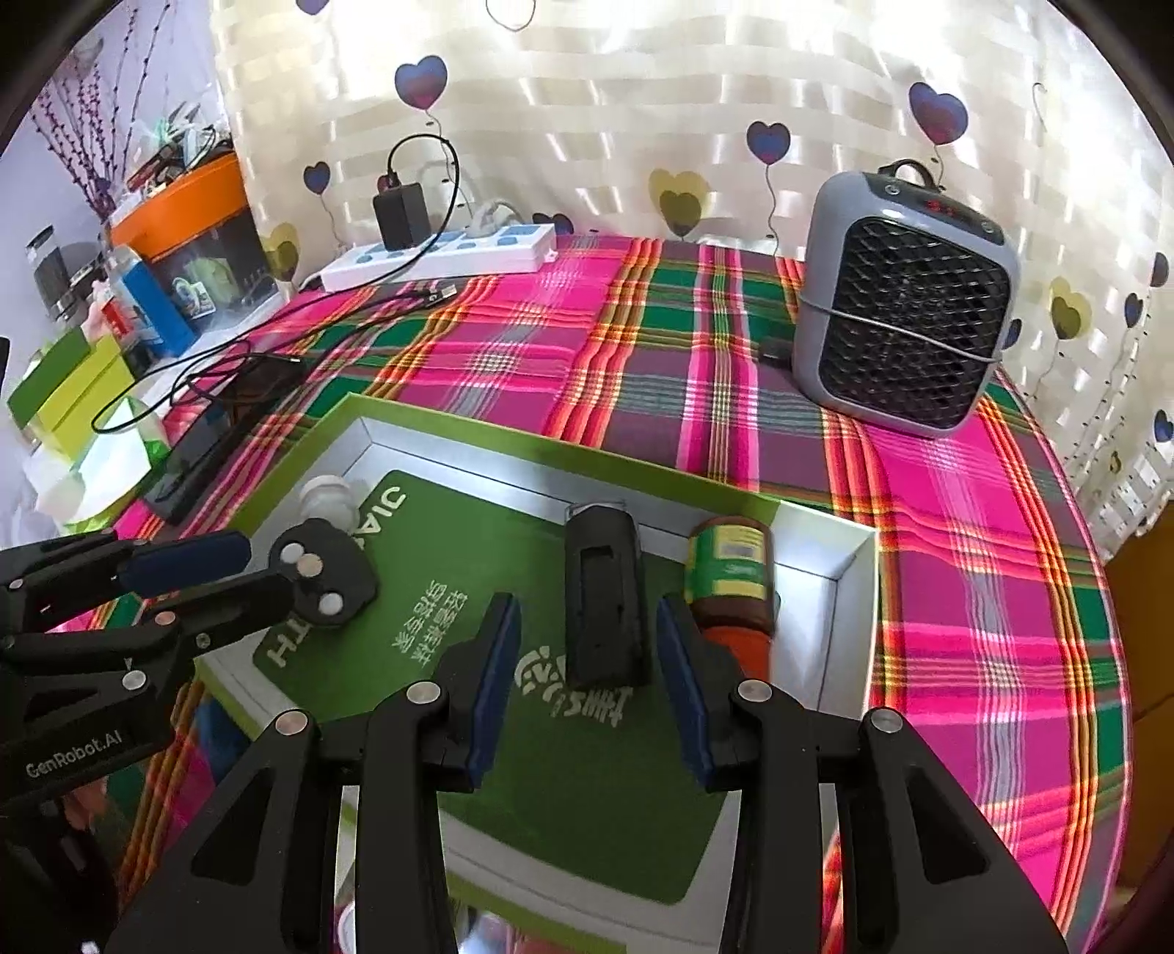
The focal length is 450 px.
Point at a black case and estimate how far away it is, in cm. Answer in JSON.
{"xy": [606, 596], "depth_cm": 14.0}
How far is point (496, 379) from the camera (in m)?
0.26
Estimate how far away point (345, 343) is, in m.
0.31
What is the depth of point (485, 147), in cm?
35.8
